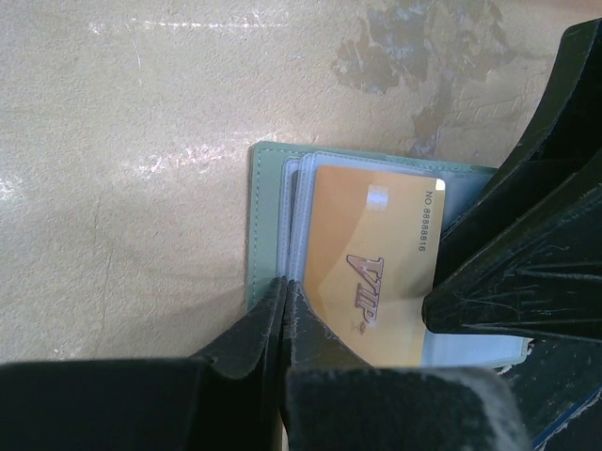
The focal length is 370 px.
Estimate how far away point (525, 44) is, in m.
0.225
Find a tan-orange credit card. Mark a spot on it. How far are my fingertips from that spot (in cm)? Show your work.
Where the fingertips would meet: pixel (286, 289), depth ≈ 14.8 cm
Tan-orange credit card: pixel (374, 230), depth ≈ 14.6 cm
Ahead = object depth - fingertip depth = 14.6 - 14.8 = -0.2 cm
Right of the fingertips ≈ 3.5 cm
Down from the fingertips ≈ -2.4 cm
Straight-line distance = sqrt(ahead^2 + right^2 + down^2) = sqrt((-0.2)^2 + 3.5^2 + (-2.4)^2) = 4.2 cm
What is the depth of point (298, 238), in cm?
14.7
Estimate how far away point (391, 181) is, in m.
0.144
